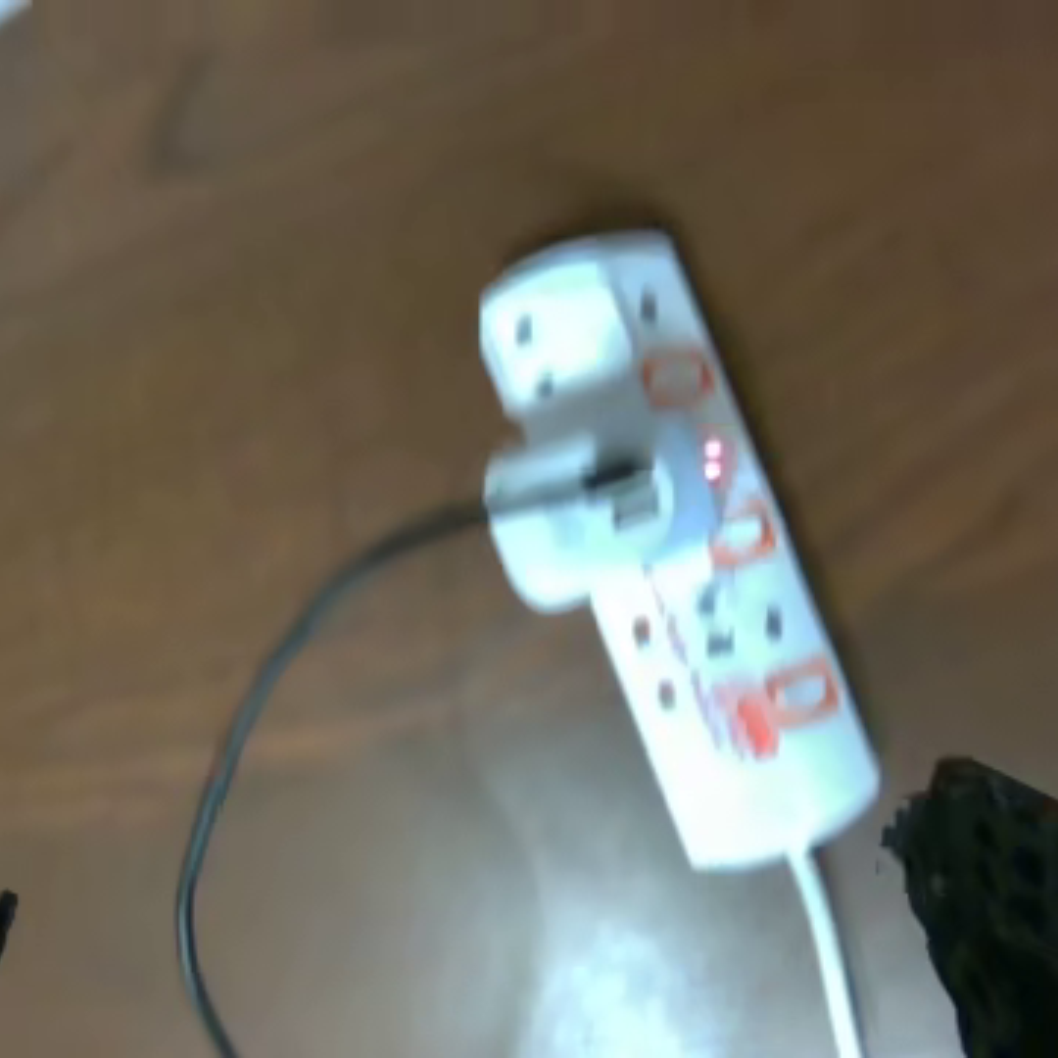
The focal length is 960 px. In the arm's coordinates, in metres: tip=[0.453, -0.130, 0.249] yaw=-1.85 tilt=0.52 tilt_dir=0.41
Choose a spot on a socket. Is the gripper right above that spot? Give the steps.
Socket: at (703, 559)
Spot straight below the gripper: (647, 609)
Offset right in the picture ≈ 0.018 m
Offset up in the picture ≈ 0.018 m
Picture right, in the arm's axes = (cos(yaw), sin(yaw)) = (cos(-1.85), sin(-1.85)) = (-0.276, -0.961)
Picture up, in the arm's axes = (-sin(yaw), cos(yaw)) = (0.961, -0.276)
Move = offset right × picture right + offset up × picture up = 0.018 × (-0.276, -0.961) + 0.018 × (0.961, -0.276) = (0.012, -0.022) m
Target = tip + move = (0.453, -0.130) + (0.012, -0.022) = (0.465, -0.152) m
Distance to move = √(0.012² + (-0.022)²) = 0.025 m
Lined up (within 0.02 m)? 0.025 ≥ 0.02, so no
